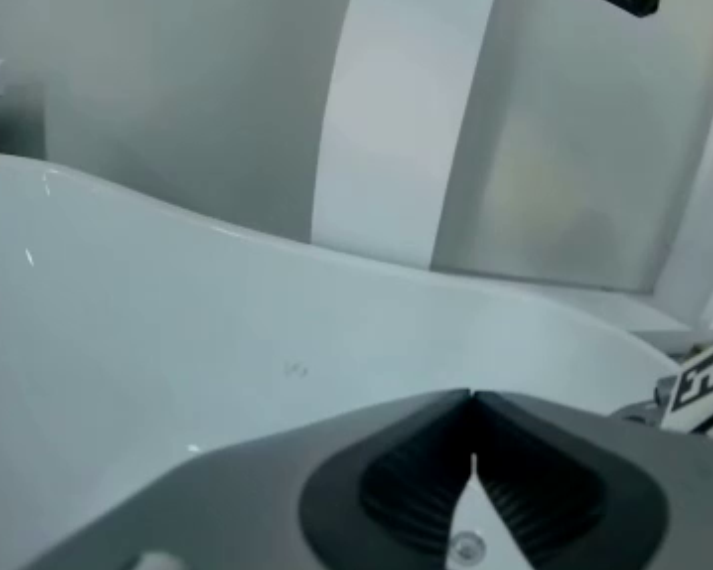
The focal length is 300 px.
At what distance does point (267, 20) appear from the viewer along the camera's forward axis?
1.535 ft

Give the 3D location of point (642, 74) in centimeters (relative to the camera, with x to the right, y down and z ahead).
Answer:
(64.4, -51.1, 38.2)

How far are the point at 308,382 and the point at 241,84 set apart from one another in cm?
56.5

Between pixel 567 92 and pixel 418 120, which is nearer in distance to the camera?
pixel 418 120

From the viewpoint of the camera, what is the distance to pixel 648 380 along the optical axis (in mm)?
319

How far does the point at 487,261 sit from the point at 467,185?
0.200 metres

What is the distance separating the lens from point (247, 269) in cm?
47.7

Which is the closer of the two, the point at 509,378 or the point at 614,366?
the point at 614,366

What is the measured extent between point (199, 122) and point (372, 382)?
1.989ft

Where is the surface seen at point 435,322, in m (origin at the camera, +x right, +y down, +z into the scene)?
(0.127, 0.064, 0.484)

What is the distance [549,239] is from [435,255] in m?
0.298

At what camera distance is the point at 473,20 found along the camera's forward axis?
1.001 ft

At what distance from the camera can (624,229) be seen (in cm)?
59.0

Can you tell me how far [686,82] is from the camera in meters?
0.351

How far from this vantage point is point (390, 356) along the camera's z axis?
1.676ft

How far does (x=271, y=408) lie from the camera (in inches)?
21.81

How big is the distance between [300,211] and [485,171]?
1.333ft

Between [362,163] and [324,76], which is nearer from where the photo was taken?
[362,163]

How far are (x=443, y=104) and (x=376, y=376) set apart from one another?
0.455m

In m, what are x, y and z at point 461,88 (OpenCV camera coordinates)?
(0.134, -0.285, 0.357)

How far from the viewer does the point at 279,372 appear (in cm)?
53.2
